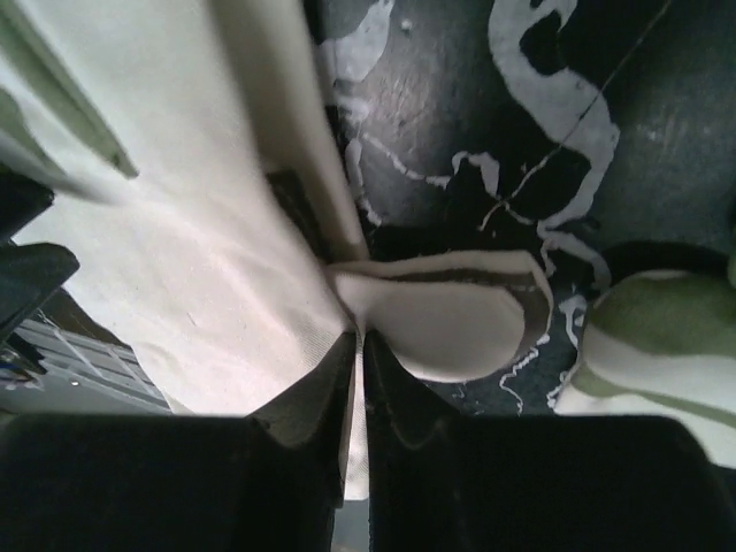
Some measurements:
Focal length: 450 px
Question: So which is further, pixel 267,48 or pixel 90,380? Use a full sentence.
Answer: Of the pair pixel 267,48 and pixel 90,380, the one farther out is pixel 90,380.

Question: Depth to pixel 569,107, please. Report lengths in cm. Use a full sentence.
Answer: Pixel 569,107 is at a depth of 8 cm.

Question: Estimate the distance that separates pixel 90,380 and pixel 267,48. Report lengths in cm. Use a full sentence.
Answer: A straight line from pixel 90,380 to pixel 267,48 would be 37 cm long.

